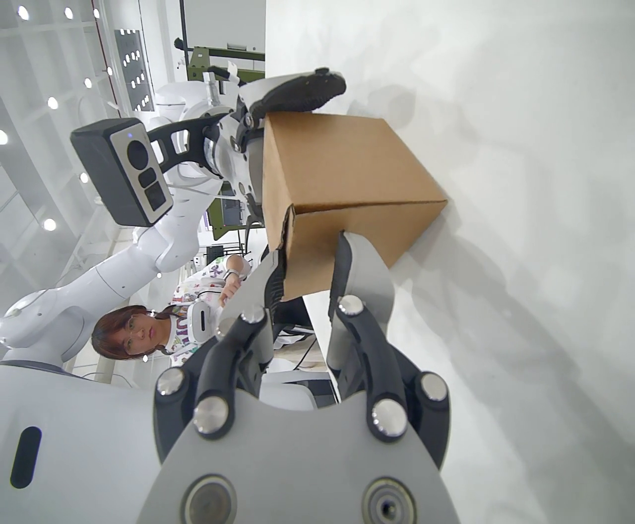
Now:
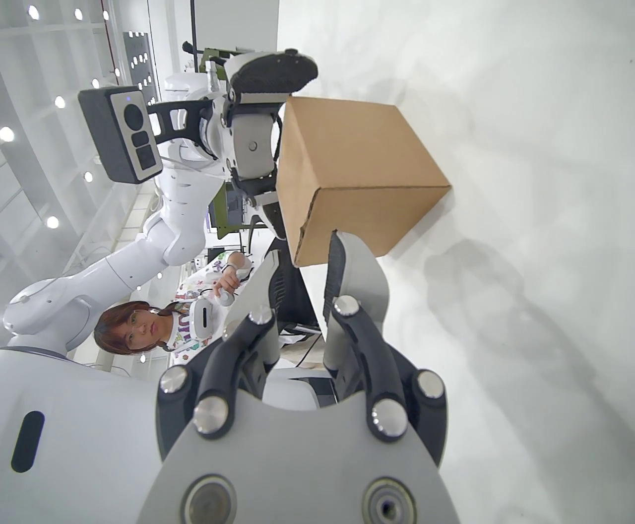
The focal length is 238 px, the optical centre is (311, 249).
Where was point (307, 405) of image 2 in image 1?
[305, 406]
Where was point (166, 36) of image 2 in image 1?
[158, 33]
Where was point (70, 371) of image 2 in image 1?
[66, 384]
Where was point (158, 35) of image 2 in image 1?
[149, 32]
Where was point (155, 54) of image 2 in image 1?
[147, 52]
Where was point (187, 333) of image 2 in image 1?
[186, 336]
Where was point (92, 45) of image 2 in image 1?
[83, 44]
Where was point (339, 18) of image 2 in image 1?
[324, 19]
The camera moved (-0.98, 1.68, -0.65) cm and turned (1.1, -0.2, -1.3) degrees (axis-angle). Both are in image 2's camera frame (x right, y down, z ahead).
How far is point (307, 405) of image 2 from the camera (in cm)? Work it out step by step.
Match in image 1: (305, 406)
Lens distortion: small
Without the rotation = (305, 406) rotated by (-1.1, 0.2, 1.3) degrees = (302, 412)
Disparity in y = 412 - 405 = 7 px, too small to triangulate
Depth by eye ≈ 46.5 cm
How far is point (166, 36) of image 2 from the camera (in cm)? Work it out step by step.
Match in image 1: (158, 33)
Lens distortion: too large to triangulate
Depth by eye ≈ 489.8 cm
